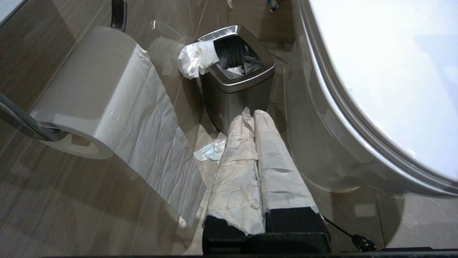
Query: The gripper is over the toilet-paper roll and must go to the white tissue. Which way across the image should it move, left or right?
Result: right
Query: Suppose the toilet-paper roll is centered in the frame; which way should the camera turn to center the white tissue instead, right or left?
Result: right
